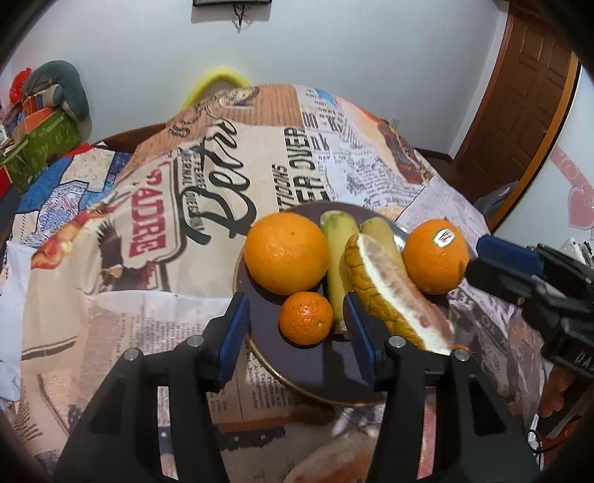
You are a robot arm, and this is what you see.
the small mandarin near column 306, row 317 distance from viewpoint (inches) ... 5
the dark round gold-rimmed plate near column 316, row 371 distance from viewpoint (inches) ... 5
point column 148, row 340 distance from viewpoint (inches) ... 5
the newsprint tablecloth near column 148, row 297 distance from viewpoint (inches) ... 6
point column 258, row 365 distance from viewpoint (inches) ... 5
